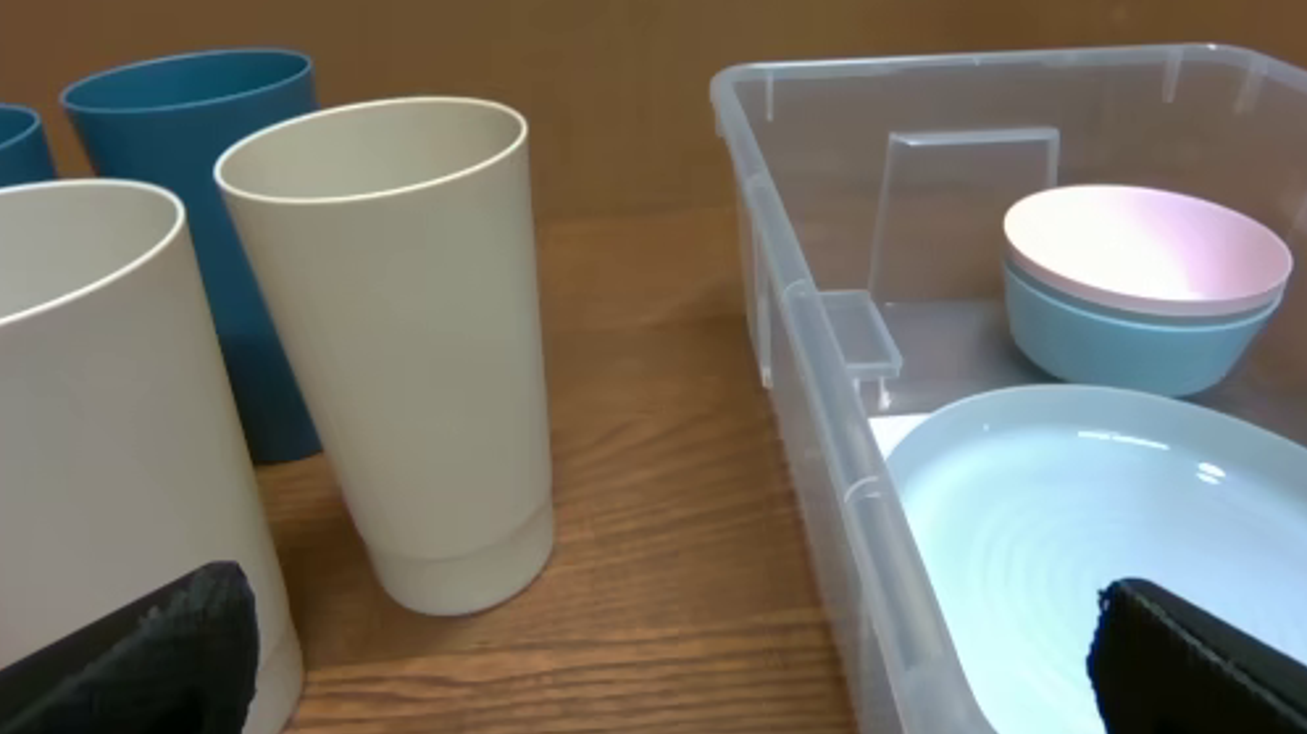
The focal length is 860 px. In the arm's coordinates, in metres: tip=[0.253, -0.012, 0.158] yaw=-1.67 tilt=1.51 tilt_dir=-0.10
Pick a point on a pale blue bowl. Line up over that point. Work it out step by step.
Pale blue bowl: at (1090, 343)
Where the gripper would land: below the picture
Gap right in the picture: about 0.175 m
Gap up in the picture: about 0.250 m
Picture right, in the arm's axes = (cos(yaw), sin(yaw)) = (cos(-1.67), sin(-1.67)) = (-0.099, -0.995)
Picture up, in the arm's axes = (-sin(yaw), cos(yaw)) = (0.995, -0.099)
Move = gap right * picture right + gap up * picture up = 0.175 * (-0.099, -0.995) + 0.250 * (0.995, -0.099) = (0.231, -0.199) m
Goal = tip + move = (0.253, -0.012) + (0.231, -0.199) = (0.484, -0.211) m
Distance to move = sqrt(0.231^2 + (-0.199)^2) = 0.305 m
Lined up already (within 0.02 m)? 0.305 >= 0.02, so no
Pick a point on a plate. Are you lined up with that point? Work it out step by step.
Plate: at (1074, 485)
Where the gripper would land: below the picture
Gap right in the picture: about 0.146 m
Gap up in the picture: about 0.184 m
Picture right, in the arm's axes = (cos(yaw), sin(yaw)) = (cos(-1.67), sin(-1.67)) = (-0.099, -0.995)
Picture up, in the arm's axes = (-sin(yaw), cos(yaw)) = (0.995, -0.099)
Move = gap right * picture right + gap up * picture up = 0.146 * (-0.099, -0.995) + 0.184 * (0.995, -0.099) = (0.169, -0.163) m
Goal = tip + move = (0.253, -0.012) + (0.169, -0.163) = (0.422, -0.175) m
Distance to move = sqrt(0.169^2 + (-0.163)^2) = 0.235 m
Lined up (within 0.02 m)? 0.235 >= 0.02, so no
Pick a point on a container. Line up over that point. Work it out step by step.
Container: at (892, 148)
Where the gripper would land: below the picture
Gap right in the picture: about 0.107 m
Gap up in the picture: about 0.361 m
Picture right, in the arm's axes = (cos(yaw), sin(yaw)) = (cos(-1.67), sin(-1.67)) = (-0.099, -0.995)
Picture up, in the arm's axes = (-sin(yaw), cos(yaw)) = (0.995, -0.099)
Move = gap right * picture right + gap up * picture up = 0.107 * (-0.099, -0.995) + 0.361 * (0.995, -0.099) = (0.349, -0.142) m
Goal = tip + move = (0.253, -0.012) + (0.349, -0.142) = (0.602, -0.154) m
Distance to move = sqrt(0.349^2 + (-0.142)^2) = 0.377 m
Lined up already (within 0.02 m)? 0.377 >= 0.02, so no
